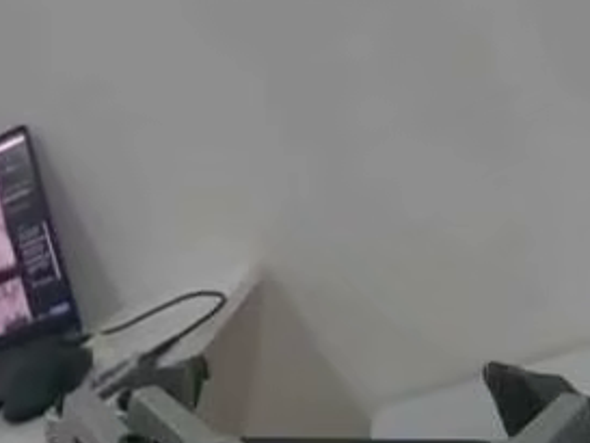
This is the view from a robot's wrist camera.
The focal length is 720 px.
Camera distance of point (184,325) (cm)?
~65.9 centimetres
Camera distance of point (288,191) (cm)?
~79.9 centimetres
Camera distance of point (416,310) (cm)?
~78.6 centimetres
